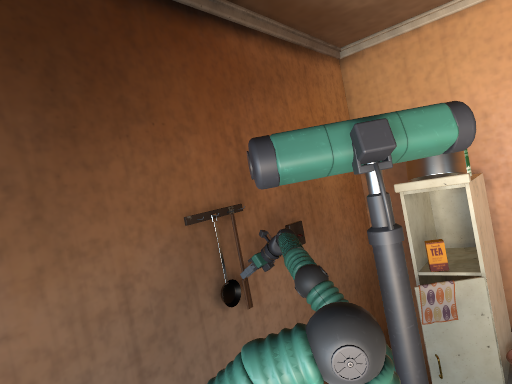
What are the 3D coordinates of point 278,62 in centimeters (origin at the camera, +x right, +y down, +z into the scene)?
(12.0, -68.9, 192.2)

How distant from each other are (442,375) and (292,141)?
5.409ft

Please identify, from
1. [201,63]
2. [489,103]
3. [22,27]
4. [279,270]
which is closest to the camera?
[22,27]

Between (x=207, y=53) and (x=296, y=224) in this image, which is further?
(x=296, y=224)

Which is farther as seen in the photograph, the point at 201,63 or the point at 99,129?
the point at 201,63

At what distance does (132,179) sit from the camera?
1153 mm

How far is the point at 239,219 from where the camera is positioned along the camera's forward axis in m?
1.517

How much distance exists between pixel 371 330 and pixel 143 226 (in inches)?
35.76

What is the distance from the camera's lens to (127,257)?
1.103 m

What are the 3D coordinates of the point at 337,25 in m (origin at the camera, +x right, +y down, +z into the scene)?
(0.469, -0.958, 2.080)

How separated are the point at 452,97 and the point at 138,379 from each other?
7.089ft

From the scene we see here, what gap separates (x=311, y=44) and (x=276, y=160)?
181.9cm

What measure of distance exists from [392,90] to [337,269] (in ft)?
3.956

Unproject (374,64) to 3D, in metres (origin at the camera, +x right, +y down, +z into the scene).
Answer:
(0.784, -0.843, 2.391)

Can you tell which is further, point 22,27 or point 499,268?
point 499,268

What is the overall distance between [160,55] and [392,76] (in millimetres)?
1615

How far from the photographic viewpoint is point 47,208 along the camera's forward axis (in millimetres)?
948

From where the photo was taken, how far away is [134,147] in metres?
1.175

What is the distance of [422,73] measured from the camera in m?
2.221

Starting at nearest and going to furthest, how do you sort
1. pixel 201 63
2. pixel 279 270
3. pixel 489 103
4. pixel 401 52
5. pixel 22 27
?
pixel 22 27 < pixel 201 63 < pixel 279 270 < pixel 489 103 < pixel 401 52

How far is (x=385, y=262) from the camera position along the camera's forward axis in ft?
1.944

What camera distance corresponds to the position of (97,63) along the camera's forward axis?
1115 millimetres

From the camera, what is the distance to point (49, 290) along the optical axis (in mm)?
925
